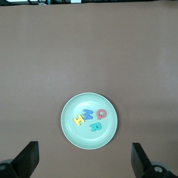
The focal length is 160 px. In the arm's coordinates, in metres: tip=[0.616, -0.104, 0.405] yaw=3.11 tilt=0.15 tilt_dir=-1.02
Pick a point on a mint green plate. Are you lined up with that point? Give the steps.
Mint green plate: pixel (70, 132)
Going straight down, the gripper lands at: (102, 112)
Gap right in the picture: about -0.120 m
Gap up in the picture: about -0.069 m
Picture right, in the arm's axes = (cos(yaw), sin(yaw)) = (cos(3.11), sin(3.11)) = (-1.000, 0.032)
Picture up, in the arm's axes = (-sin(yaw), cos(yaw)) = (-0.032, -1.000)
Move = gap right * picture right + gap up * picture up = -0.120 * (-1.000, 0.032) + (-0.069) * (-0.032, -1.000) = (0.122, 0.065) m
Target = tip + move = (0.616, -0.104) + (0.122, 0.065) = (0.738, -0.039) m
Length of the move = sqrt(0.122^2 + 0.065^2) = 0.138 m
Lined up (within 0.02 m)? 0.138 >= 0.02, so no
